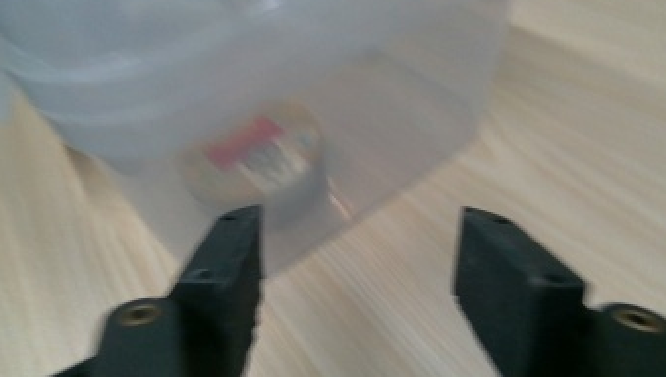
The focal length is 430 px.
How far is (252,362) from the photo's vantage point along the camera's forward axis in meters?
0.162

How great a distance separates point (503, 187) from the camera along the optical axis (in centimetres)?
20.7

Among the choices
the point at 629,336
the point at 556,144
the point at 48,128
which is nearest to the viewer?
the point at 629,336

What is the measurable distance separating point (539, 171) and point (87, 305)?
221mm

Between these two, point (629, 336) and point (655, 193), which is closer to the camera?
point (629, 336)

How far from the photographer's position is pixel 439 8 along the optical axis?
0.500 ft

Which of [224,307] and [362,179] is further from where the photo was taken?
[362,179]

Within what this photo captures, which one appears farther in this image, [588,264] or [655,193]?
[655,193]

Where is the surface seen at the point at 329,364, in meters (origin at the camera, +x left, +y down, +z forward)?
(0.002, 0.067, 0.159)

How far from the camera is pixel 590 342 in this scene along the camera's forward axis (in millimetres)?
68

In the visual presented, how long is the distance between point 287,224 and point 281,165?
0.092 feet

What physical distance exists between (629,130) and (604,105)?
21 mm

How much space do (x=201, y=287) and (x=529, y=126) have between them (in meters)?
0.212

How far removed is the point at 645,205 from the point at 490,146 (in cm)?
7.2

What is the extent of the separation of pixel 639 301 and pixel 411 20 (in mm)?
137

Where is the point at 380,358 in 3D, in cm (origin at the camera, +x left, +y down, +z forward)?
(-1.8, 6.4, 15.9)

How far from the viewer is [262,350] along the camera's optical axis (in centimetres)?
16.4

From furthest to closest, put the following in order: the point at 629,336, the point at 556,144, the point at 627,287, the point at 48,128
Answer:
the point at 48,128 → the point at 556,144 → the point at 627,287 → the point at 629,336

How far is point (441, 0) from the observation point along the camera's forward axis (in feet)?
0.486

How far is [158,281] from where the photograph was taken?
189mm

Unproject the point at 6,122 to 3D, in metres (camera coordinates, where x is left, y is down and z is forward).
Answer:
(0.220, -0.044, 0.280)

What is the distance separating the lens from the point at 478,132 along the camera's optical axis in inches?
9.00

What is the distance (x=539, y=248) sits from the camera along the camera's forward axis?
82 millimetres
